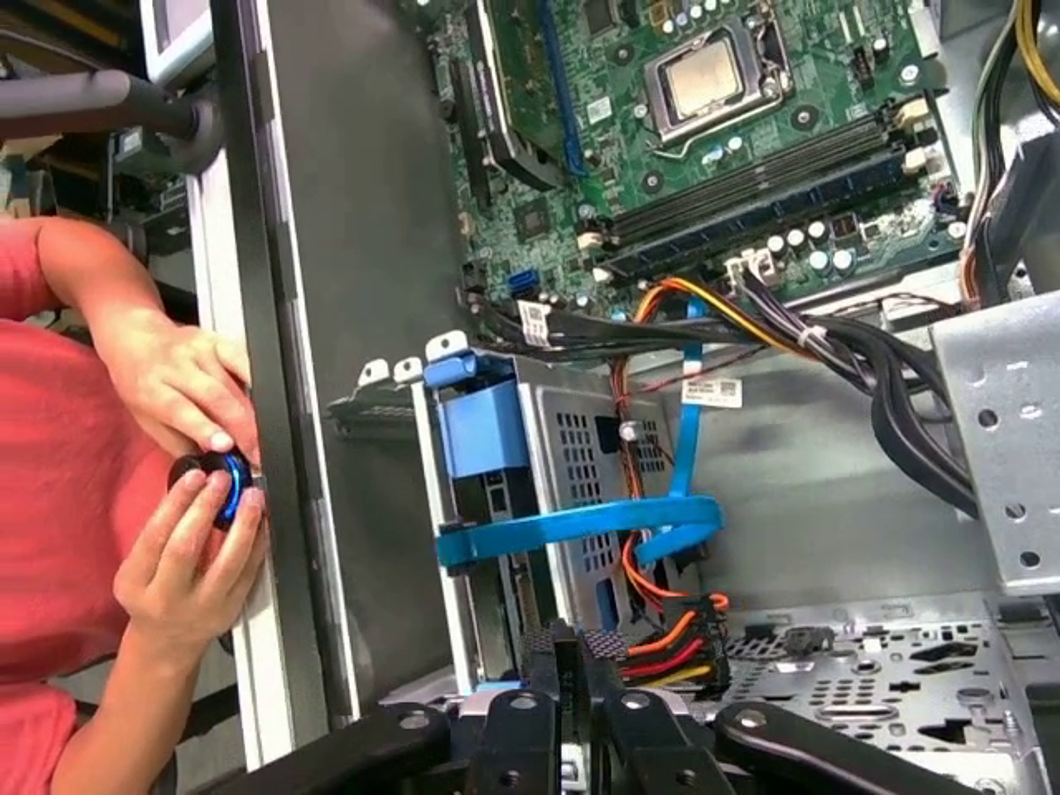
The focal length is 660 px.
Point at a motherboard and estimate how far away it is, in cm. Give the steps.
Location: (641, 141)
Opposite edges: (452, 158), (944, 158)
Size in the image = 944 - 452 = 492 px
Actual size ≈ 26.4 cm
Distance from the camera = focal length * actual size / size in the image = 660 * 26.4 / 492 = 35.4 cm
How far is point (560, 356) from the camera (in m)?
0.294
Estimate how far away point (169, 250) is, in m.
1.994
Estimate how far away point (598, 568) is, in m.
0.238
